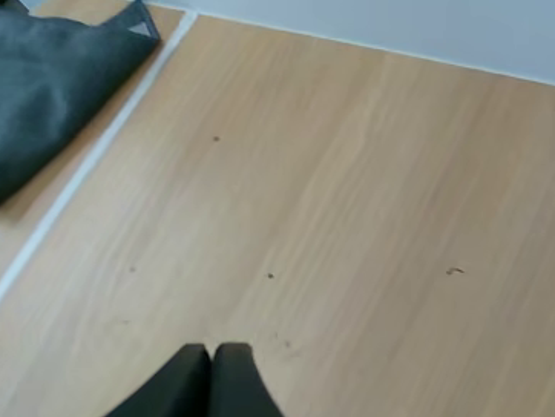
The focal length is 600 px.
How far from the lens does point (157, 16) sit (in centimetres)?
57.7

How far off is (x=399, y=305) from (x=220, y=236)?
0.139 meters

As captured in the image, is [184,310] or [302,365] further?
[184,310]

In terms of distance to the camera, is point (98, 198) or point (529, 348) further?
point (98, 198)

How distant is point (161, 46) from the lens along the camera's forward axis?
551 mm

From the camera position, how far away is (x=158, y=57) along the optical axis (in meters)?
0.546

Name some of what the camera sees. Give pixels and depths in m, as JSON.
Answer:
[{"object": "grey towel", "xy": [17, 95], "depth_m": 0.539}]

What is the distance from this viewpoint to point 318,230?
0.406 meters

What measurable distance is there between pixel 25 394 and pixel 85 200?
0.516 ft

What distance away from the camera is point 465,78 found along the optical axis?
422mm

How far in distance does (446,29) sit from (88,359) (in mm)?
337

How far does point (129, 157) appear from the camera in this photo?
499 mm

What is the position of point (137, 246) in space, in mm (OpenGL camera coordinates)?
(-106, -28, -452)

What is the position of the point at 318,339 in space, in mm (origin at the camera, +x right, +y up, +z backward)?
(25, -81, -370)

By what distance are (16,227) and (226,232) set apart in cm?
19.9

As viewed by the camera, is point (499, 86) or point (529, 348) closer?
point (529, 348)

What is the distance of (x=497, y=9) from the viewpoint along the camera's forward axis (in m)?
0.364

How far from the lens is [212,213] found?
442 millimetres
